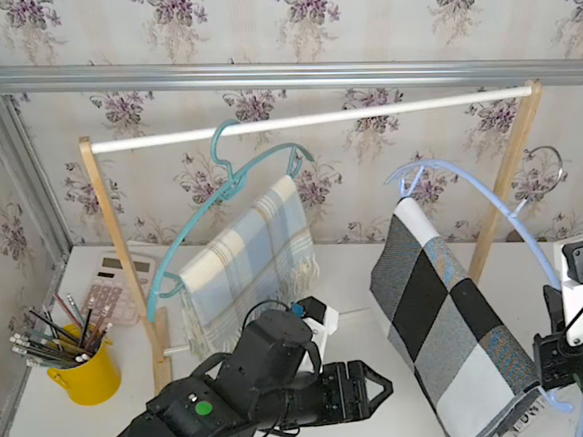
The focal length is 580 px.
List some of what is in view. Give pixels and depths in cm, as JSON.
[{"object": "teal plastic hanger", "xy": [173, 289], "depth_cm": 80.4}, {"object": "yellow pen cup", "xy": [96, 381], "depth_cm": 92.3}]
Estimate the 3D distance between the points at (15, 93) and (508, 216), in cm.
85.8
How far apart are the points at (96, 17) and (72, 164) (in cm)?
31.5
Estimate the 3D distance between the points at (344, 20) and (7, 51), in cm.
55.0
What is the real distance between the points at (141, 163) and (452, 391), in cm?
74.8
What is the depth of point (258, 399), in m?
0.55
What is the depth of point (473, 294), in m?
0.69
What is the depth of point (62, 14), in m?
0.91
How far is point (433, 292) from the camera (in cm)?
71.3
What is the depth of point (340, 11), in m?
0.92
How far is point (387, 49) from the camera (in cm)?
96.6
